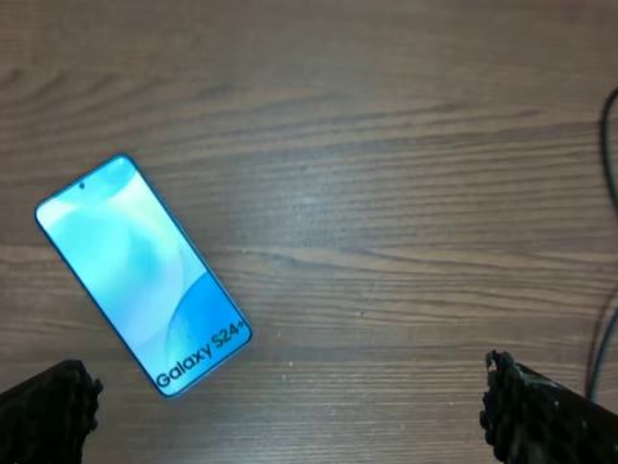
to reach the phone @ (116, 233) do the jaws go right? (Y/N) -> N
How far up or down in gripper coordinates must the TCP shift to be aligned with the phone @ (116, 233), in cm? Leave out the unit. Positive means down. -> 5.2
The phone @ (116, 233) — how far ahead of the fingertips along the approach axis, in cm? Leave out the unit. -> 18.1
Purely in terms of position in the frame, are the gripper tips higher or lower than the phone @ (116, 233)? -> lower
